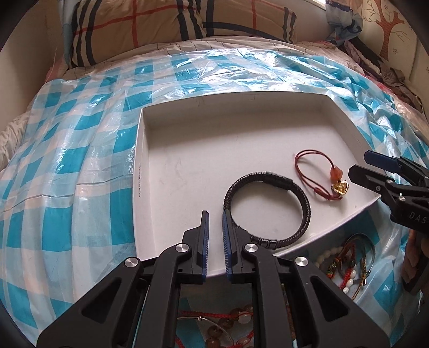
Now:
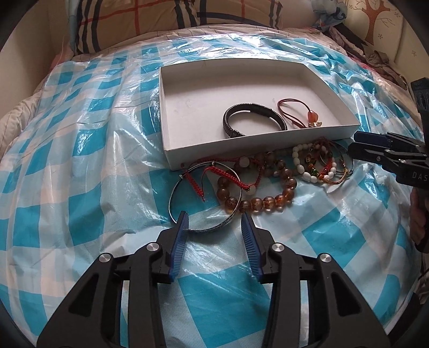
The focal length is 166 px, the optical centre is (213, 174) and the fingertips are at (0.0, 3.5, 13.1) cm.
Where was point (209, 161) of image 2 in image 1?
[197, 317]
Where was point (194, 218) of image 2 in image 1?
out of view
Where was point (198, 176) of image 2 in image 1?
[182, 332]
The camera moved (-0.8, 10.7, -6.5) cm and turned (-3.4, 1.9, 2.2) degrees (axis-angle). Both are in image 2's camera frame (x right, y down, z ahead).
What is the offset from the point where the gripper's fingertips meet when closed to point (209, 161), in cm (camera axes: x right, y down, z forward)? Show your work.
Same point in image 1: (197, 317)
Lens distortion: too large to triangulate
Estimated depth ≈ 15.8 cm
Right of the camera = (x − centre x) × depth / focal length = (209 − 213) × 15.8 / 166 = -0.4 cm
Down from the camera = (y − centre y) × depth / focal length = (161 − 174) × 15.8 / 166 = -1.2 cm
From the fingertips = (right, down, depth) − fingertips = (-0.4, -1.2, 15.8) − (0.0, 3.5, 13.1) = (-0.4, -4.7, 2.7) cm
Between the fingers? no
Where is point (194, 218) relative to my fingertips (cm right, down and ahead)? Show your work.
Same point in image 1: out of view, so can't triangulate
Estimated depth ≈ 13.5 cm
Right of the camera = (x − centre x) × depth / focal length = (194 − 213) × 13.5 / 166 = -1.5 cm
Down from the camera = (y − centre y) × depth / focal length = (218 − 174) × 13.5 / 166 = 3.6 cm
From the fingertips = (right, down, depth) − fingertips = (-1.5, 3.6, 13.5) − (0.0, 3.5, 13.1) = (-1.5, 0.1, 0.4) cm
Between the fingers? yes
